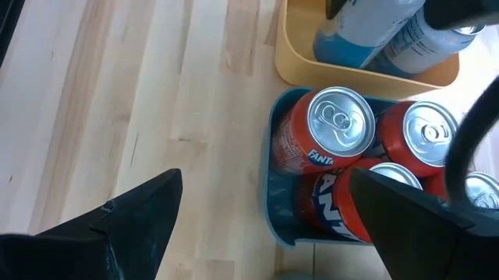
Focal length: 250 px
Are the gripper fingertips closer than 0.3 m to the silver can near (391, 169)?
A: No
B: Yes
B: Yes
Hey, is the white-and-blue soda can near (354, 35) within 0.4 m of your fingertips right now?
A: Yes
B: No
A: Yes
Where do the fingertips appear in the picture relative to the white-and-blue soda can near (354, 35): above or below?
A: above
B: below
B: below
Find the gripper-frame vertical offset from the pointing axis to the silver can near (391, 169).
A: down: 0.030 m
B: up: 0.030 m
A: down: 0.030 m
